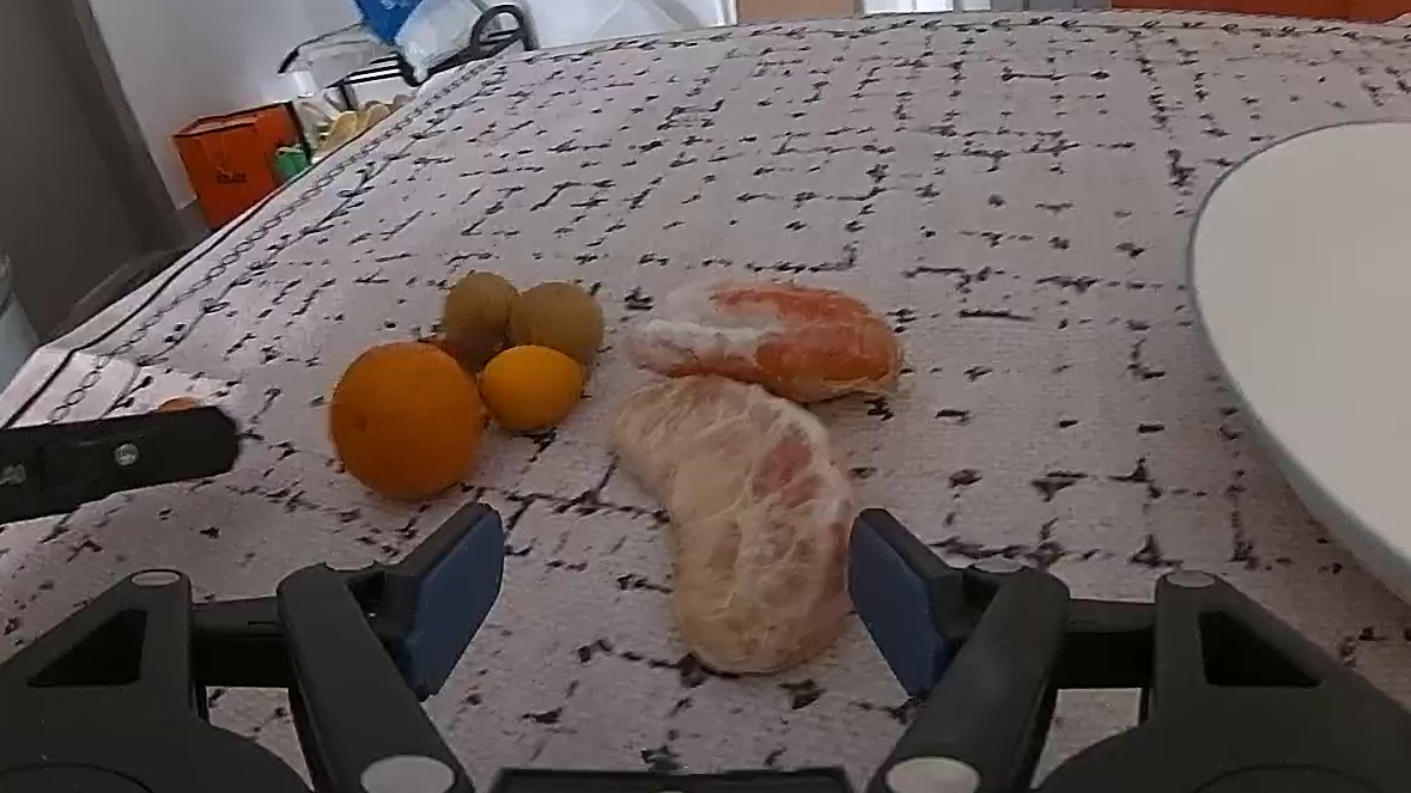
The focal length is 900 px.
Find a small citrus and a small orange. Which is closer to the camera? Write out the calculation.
Small citrus: at (530, 386), depth ≈ 23.8 cm
Small orange: at (405, 414), depth ≈ 21.4 cm
Compare the depths: 21.4 < 23.8
Closer: small orange
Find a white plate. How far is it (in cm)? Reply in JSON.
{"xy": [1362, 262], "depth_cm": 19.7}
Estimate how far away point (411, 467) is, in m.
0.22
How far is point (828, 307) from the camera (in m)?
0.21
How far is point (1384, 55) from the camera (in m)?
0.33
